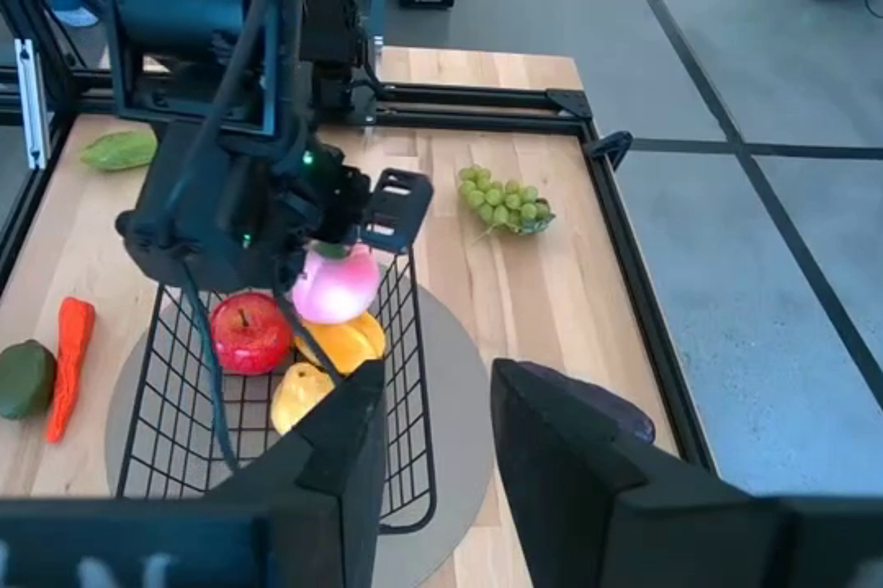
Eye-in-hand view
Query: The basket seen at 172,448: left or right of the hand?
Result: Left.
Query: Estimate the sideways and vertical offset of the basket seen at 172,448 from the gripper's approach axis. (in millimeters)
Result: Left 197 mm / down 243 mm.
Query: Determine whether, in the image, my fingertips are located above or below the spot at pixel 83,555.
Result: Above.
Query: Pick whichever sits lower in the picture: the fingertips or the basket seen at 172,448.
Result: The basket seen at 172,448.
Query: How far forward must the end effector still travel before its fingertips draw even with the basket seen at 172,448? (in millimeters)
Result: 295 mm.
